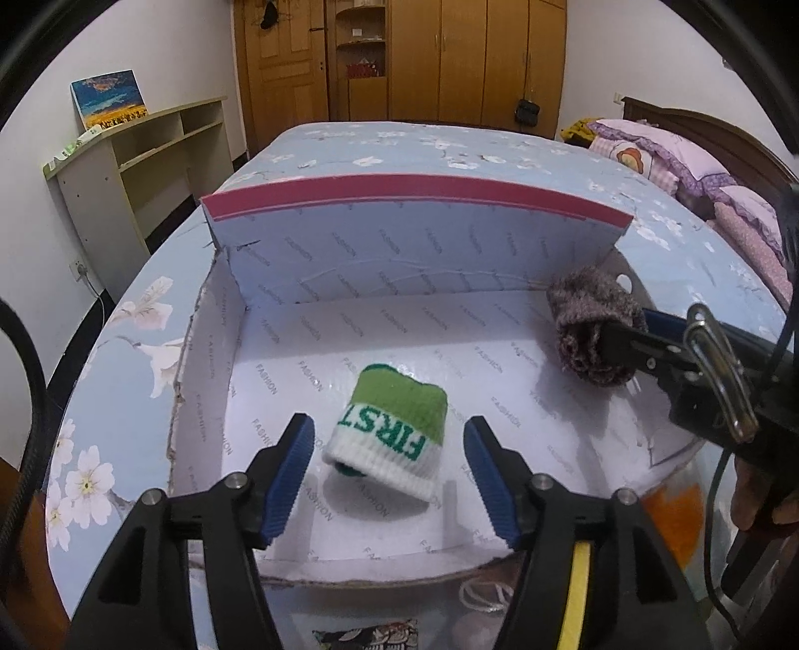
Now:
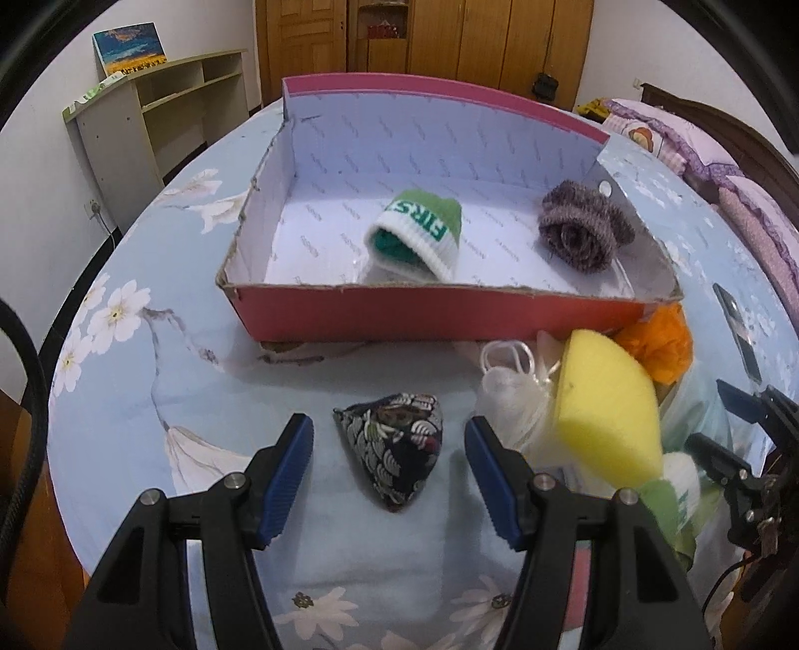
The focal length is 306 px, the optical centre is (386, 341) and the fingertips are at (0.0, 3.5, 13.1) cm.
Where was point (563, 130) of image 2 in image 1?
[577, 219]
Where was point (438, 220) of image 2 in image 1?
[414, 432]
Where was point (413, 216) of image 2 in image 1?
[380, 435]
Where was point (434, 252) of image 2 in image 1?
[410, 473]
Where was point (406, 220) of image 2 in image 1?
[370, 443]
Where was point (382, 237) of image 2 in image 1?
[343, 470]
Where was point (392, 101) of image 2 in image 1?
[349, 211]
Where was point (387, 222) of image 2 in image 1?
[346, 455]
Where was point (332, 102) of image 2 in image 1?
[270, 223]
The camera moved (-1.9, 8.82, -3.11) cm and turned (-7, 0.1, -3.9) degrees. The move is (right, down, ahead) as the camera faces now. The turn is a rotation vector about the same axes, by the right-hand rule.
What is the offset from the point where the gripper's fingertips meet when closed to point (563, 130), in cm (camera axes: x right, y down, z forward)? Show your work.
In image 1: (577, 219)
Lens distortion: too large to triangulate
Estimated depth ≈ 17.9 cm
Right of the camera ≈ 14.9 cm
Down from the camera ≈ -17.8 cm
From the fingertips = (right, down, depth) - fingertips = (14.9, -17.8, 17.9) - (0.0, 3.5, 13.1) = (14.9, -21.3, 4.8) cm
Would closing now pinch that exact spot? no
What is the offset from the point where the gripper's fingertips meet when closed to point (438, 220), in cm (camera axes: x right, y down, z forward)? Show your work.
In image 1: (414, 432)
Lens distortion: small
Without the rotation = (414, 432) rotated by (7, -0.1, 3.9) degrees = (408, 394)
Parallax in y = 394 - 220 = 174 px
Pixels from centre = 394 - 341 = 53 px
Depth = (focal length * move down - pixels from centre * move ahead) / parallax = (306 * 8.82 - 53 * (-3.11)) / 174 = (2698.92 - (-164.83)) / 174 = 2863.75 / 174 = 16.5 cm
Right of the camera ≈ 3.0 cm
Down from the camera ≈ -6.9 cm
From the fingertips = (right, down, depth) - fingertips = (3.0, -6.9, 16.5) - (0.0, 3.5, 13.1) = (3.0, -10.4, 3.4) cm
Would closing now pinch that exact spot? no
